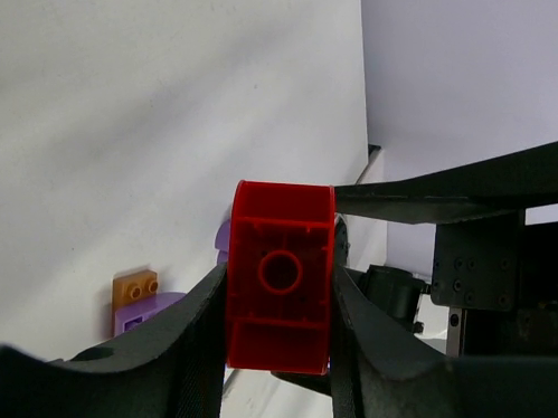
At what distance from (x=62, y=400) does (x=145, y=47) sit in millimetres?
275

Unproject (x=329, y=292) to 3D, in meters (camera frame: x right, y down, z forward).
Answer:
(0.015, 0.025, 0.129)

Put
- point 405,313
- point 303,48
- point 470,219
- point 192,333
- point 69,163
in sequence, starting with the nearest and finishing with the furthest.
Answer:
point 192,333, point 470,219, point 69,163, point 303,48, point 405,313

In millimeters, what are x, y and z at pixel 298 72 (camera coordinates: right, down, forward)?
(20, -145, 465)

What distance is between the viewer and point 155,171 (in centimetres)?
31.1

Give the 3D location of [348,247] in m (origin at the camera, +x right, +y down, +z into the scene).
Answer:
(0.108, 0.060, 0.678)

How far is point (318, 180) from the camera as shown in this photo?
1.848 feet

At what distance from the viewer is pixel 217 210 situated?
382 mm

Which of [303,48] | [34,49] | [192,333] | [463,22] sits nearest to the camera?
[192,333]

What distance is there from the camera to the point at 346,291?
115mm

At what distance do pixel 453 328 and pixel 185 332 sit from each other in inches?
6.06

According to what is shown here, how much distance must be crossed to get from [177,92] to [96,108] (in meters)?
0.070

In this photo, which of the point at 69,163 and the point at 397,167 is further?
the point at 397,167

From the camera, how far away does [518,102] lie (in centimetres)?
60.2

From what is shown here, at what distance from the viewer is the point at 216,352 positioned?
11.4cm

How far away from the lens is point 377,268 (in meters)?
0.539

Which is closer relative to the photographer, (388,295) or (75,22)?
(75,22)

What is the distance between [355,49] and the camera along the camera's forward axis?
596 millimetres

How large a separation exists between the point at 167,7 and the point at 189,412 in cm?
27.7

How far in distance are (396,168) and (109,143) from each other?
1.925 feet

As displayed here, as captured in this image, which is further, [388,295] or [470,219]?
[388,295]

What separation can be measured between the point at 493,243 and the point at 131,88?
0.227m

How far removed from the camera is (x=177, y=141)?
1.063ft
